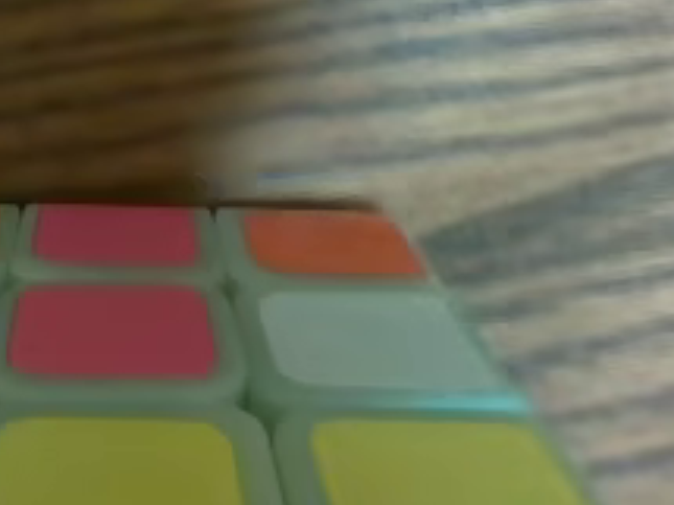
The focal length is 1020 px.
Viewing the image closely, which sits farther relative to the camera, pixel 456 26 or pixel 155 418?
pixel 456 26

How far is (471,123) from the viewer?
10.9 centimetres

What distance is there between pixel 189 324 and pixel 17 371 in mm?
15

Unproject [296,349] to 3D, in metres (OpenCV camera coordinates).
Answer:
(-0.003, 0.007, 0.081)

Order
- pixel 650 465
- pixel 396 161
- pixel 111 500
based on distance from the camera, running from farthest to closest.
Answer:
pixel 650 465 > pixel 396 161 > pixel 111 500

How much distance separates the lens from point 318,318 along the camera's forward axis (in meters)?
0.087

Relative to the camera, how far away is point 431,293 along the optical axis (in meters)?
0.094

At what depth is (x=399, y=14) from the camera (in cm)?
10.2

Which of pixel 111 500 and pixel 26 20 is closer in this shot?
pixel 111 500

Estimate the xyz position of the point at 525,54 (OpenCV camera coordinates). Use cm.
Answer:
(1.8, -2.0, 10.7)

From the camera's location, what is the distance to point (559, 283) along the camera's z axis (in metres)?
0.119

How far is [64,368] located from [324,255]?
3.1 cm

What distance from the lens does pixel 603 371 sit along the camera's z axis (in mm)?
125

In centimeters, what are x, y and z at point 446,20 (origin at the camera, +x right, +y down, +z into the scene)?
(1.0, -2.3, 10.4)

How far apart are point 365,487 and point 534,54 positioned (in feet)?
0.182

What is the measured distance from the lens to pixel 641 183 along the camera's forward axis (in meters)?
0.116

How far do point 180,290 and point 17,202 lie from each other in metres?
0.024

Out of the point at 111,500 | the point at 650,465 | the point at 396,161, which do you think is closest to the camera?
the point at 111,500

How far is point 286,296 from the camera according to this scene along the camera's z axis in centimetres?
8.9

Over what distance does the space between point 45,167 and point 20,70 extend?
11mm

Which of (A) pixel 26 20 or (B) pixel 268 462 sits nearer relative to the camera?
(B) pixel 268 462

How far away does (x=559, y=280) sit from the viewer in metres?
0.119
